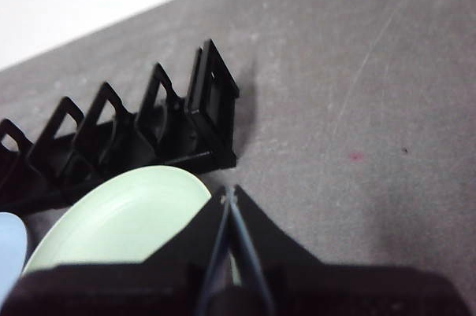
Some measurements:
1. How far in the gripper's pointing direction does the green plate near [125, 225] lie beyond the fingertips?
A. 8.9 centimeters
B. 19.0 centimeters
B
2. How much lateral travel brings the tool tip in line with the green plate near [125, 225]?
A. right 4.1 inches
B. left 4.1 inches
B
